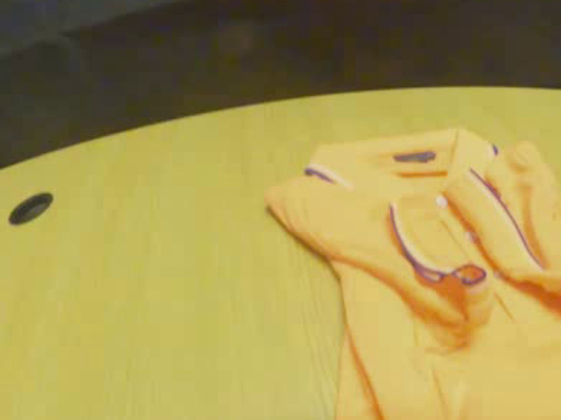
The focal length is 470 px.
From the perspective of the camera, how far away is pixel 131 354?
28.7 cm

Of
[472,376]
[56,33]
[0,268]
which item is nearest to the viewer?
[472,376]

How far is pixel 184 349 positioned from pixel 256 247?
11.3 centimetres

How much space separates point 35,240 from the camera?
43.4cm

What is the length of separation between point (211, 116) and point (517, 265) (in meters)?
0.448

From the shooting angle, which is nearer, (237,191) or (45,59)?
(237,191)

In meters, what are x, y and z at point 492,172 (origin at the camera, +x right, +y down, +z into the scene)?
(0.170, -0.042, 0.350)

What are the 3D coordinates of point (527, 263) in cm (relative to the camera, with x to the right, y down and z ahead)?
(16.6, 3.4, 27.8)

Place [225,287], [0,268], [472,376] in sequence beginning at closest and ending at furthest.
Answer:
[472,376] < [225,287] < [0,268]

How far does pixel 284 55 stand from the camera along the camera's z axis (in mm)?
575

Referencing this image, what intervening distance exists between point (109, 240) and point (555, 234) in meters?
0.375

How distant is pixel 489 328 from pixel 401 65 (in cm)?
46.3

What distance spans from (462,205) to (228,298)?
0.190 m

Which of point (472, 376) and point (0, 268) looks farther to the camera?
point (0, 268)

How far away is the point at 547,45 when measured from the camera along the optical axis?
1.878ft

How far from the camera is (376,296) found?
0.289m

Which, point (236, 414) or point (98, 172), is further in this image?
point (98, 172)

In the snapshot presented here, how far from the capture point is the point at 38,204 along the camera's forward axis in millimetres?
495

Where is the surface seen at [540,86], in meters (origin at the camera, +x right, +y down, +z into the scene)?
(0.379, -0.243, 0.612)

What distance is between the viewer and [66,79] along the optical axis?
0.559m

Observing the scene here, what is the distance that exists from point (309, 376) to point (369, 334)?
47 millimetres

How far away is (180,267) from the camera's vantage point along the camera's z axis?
1.169 feet

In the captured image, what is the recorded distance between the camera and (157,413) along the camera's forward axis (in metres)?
0.243
